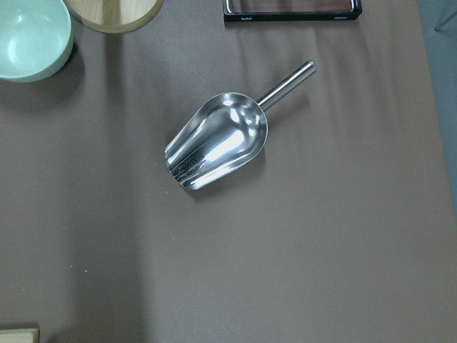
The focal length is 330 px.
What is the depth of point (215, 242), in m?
0.447
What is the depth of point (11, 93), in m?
0.453
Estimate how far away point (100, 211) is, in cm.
44.0
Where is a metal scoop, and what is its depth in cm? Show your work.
Location: (224, 135)
Edge pixels: (218, 95), (264, 141)
Size in the image = sqrt((264 - 218)^2 + (141 - 95)^2) = 65 px
True size: about 8.8 cm
Distance = focal length * true size / size in the image = 330 * 8.8 / 65 = 44.7 cm
